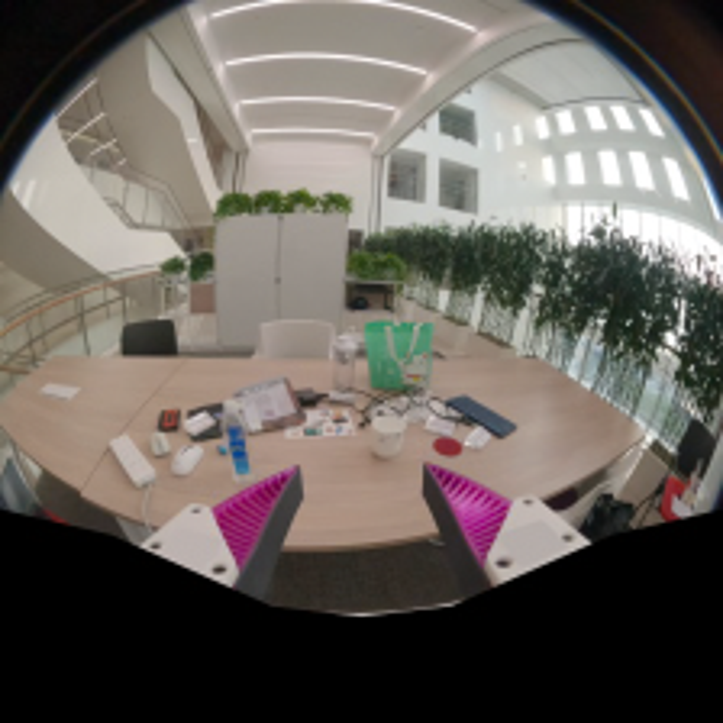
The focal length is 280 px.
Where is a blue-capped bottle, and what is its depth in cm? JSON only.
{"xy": [234, 447], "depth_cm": 54.7}
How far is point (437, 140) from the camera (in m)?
5.69
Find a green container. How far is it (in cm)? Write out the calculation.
Location: (392, 353)
Endpoints: (369, 356), (430, 356)
Apparent size = 430 - 369 = 61 px
Actual size ≈ 23.7 cm
Distance from the camera = focal length * actual size / apparent size = 280 * 23.7 / 61 = 108.8 cm
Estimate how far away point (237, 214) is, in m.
2.71
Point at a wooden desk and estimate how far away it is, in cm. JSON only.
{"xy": [324, 485], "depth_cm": 60.4}
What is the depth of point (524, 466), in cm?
66.9
